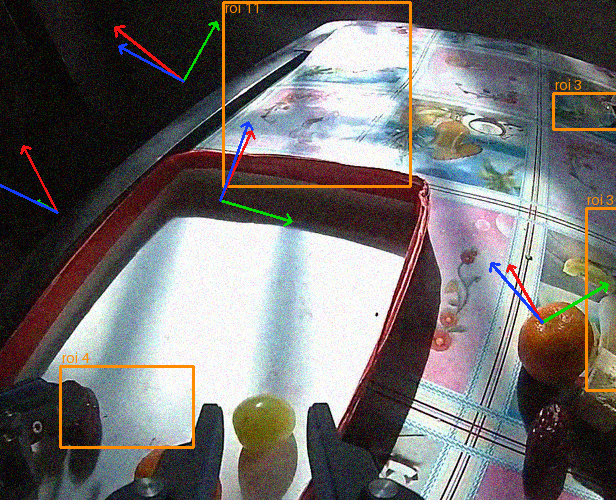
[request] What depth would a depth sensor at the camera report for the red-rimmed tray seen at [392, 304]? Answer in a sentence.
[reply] In this image, the depth of the red-rimmed tray seen at [392, 304] is roughly 159 millimetres.
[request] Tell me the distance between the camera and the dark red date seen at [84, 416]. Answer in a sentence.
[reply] Relative to the camera, the dark red date seen at [84, 416] sits at a depth of 148 millimetres.
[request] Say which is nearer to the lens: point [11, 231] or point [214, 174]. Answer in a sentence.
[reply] Comparing point [11, 231] with point [214, 174], the nearer to the camera is point [214, 174].
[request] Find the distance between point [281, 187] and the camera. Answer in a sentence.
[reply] In this image, the depth of point [281, 187] is roughly 268 millimetres.
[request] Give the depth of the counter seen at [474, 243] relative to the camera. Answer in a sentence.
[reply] From where the picture was taken, the counter seen at [474, 243] is about 217 millimetres away.
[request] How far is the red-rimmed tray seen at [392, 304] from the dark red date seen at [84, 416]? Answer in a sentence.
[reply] Taking depth into account, the red-rimmed tray seen at [392, 304] and the dark red date seen at [84, 416] are 152 millimetres apart.
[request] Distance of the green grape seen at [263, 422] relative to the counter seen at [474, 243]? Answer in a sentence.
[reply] The 3D distance between the counter seen at [474, 243] and the green grape seen at [263, 422] comes to 158 millimetres.
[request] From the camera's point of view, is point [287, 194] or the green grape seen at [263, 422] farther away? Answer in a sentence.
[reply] Of the green grape seen at [263, 422] and point [287, 194], the camera is farther from point [287, 194].
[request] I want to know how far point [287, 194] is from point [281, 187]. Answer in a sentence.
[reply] The direct distance between point [287, 194] and point [281, 187] works out to 7 millimetres.
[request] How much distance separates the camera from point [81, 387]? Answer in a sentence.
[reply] In this image, the depth of point [81, 387] is roughly 149 millimetres.
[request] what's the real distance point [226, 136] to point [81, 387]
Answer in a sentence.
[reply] The Euclidean distance from point [226, 136] to point [81, 387] measures 281 millimetres.
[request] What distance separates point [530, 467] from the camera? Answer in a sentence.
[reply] By my estimate, point [530, 467] is 126 millimetres from the camera.
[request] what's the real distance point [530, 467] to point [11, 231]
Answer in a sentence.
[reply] As the crow flies, point [530, 467] to point [11, 231] is 1866 millimetres.
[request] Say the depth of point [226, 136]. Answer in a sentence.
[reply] In this image, the depth of point [226, 136] is roughly 367 millimetres.
